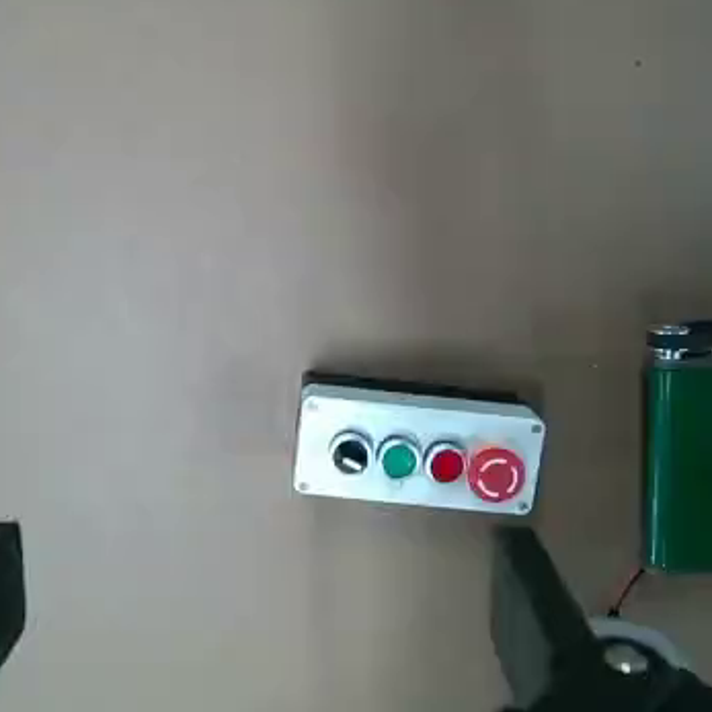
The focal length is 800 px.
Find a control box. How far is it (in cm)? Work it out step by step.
Location: (419, 442)
Edges: (297, 433), (538, 461)
Span in the image = sqrt((538 - 297)^2 + (461 - 433)^2) = 243 px
True span: about 16.9 cm
Depth = focal length * true span / span in the image = 800 * 16.9 / 243 = 55.6 cm
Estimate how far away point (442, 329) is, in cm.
61.1
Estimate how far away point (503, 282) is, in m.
0.607
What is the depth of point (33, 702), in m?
0.646
